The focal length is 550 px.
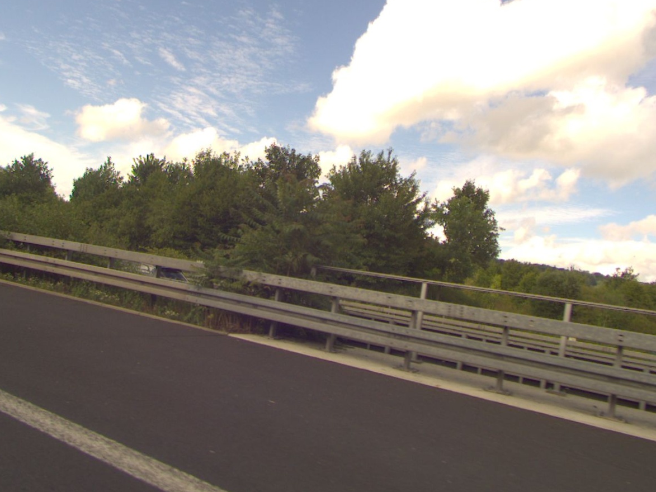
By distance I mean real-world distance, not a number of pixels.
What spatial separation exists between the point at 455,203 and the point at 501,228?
12.3 ft

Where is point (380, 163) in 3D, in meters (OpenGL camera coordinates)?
(2.92, 4.52, -31.93)

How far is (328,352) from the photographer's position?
8.82m

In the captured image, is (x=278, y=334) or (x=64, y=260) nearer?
(x=278, y=334)

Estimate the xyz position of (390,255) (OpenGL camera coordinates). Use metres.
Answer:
(3.38, -0.49, -30.87)

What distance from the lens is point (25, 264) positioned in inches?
471

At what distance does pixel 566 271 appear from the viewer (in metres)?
78.6

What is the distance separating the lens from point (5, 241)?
12.5 metres

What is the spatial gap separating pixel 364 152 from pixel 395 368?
2403 centimetres

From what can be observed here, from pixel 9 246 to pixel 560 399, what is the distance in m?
11.7

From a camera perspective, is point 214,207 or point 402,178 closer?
point 402,178

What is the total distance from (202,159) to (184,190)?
5.29 metres

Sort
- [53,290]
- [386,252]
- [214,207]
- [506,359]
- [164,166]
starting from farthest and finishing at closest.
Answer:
[164,166]
[214,207]
[386,252]
[53,290]
[506,359]

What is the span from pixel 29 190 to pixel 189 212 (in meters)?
24.1

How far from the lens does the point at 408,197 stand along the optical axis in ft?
98.1

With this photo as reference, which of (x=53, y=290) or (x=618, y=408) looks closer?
(x=618, y=408)

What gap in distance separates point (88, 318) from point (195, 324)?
1.85 m

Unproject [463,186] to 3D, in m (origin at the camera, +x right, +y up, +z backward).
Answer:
(11.14, 4.72, -46.88)

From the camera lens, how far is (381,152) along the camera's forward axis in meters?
31.4

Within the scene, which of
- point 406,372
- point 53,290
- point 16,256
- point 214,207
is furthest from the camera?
point 214,207

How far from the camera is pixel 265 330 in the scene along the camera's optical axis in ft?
32.3

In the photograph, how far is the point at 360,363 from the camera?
27.1ft

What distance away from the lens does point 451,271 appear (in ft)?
131
